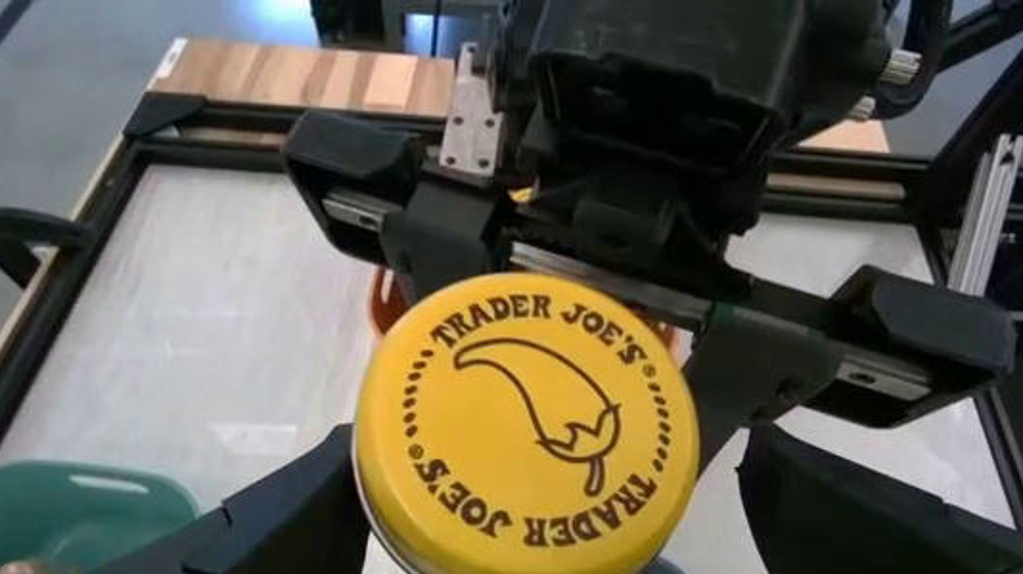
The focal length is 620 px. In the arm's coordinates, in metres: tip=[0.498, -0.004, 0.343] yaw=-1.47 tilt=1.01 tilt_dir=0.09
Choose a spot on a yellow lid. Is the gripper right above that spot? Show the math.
Yellow lid: pixel (525, 429)
Going straight down, the gripper lands at: (557, 458)
Gap right in the picture ≈ -0.007 m
Gap up in the picture ≈ -0.010 m (as if seen from straight overhead; perspective puts the point's pixel above the landing spot)
Picture right, in the arm's axes = (cos(yaw), sin(yaw)) = (cos(-1.47), sin(-1.47)) = (0.101, -0.995)
Picture up, in the arm's axes = (-sin(yaw), cos(yaw)) = (0.995, 0.101)
Move = gap right * picture right + gap up * picture up = -0.007 * (0.101, -0.995) + (-0.010) * (0.995, 0.101) = (-0.011, 0.006) m
New position = tip + move = (0.498, -0.004) + (-0.011, 0.006) = (0.487, 0.002) m
Distance to move = sqrt((-0.011)^2 + 0.006^2) = 0.013 m
Lined up (within 0.02 m)? 0.013 < 0.02, so yes
